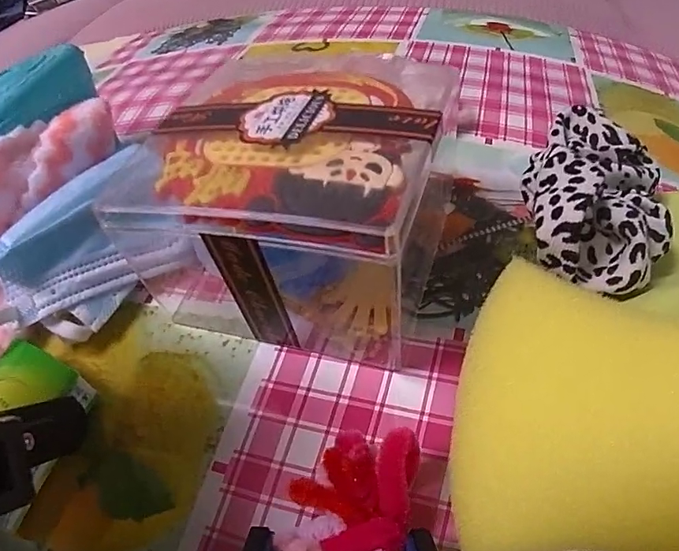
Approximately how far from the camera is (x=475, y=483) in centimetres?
9.7

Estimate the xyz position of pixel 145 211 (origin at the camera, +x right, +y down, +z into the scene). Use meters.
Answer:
(-0.056, -0.021, 0.134)

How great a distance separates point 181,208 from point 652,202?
157mm

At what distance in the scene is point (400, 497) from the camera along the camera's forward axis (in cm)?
10.7

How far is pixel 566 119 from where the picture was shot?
180 mm

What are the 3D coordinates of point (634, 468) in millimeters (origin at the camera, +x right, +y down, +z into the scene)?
(66, 38, 86)

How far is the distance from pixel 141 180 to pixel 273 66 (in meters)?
0.075

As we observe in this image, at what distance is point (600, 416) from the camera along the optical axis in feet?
0.302

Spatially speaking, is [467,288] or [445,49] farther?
[445,49]

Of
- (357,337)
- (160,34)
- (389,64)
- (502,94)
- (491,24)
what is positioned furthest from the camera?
(160,34)

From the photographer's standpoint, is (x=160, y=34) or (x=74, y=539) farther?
(x=160, y=34)

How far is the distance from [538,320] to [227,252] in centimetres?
8.2

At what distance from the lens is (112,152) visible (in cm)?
20.5

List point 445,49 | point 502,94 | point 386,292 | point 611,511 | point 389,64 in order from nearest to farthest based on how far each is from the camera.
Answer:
1. point 611,511
2. point 386,292
3. point 389,64
4. point 502,94
5. point 445,49

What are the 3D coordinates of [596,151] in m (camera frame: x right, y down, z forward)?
(0.099, -0.055, 0.170)

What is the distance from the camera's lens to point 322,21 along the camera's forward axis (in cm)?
36.8

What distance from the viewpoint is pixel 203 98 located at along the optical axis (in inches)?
6.73

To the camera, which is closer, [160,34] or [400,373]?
[400,373]

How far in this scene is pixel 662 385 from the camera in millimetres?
91

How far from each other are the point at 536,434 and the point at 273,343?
98mm

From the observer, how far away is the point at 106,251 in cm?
17.9

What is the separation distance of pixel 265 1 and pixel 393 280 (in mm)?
465

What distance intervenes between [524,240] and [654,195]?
0.072 metres
